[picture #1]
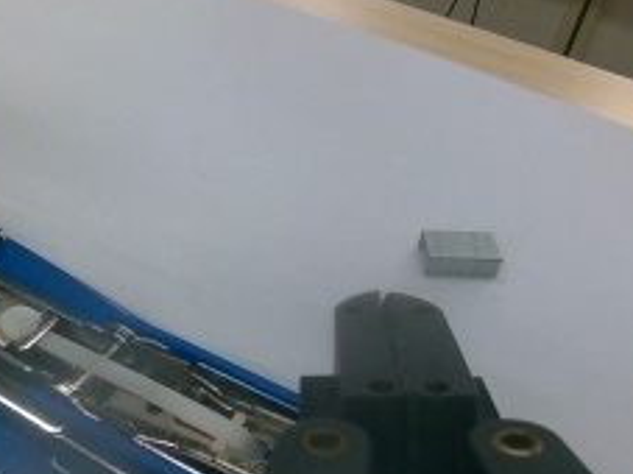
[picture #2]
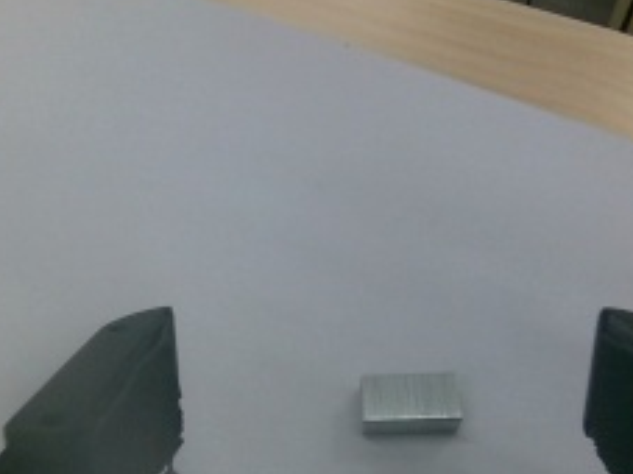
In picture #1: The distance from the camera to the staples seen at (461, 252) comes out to 19 cm.
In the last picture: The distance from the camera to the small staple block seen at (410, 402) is 15 cm.
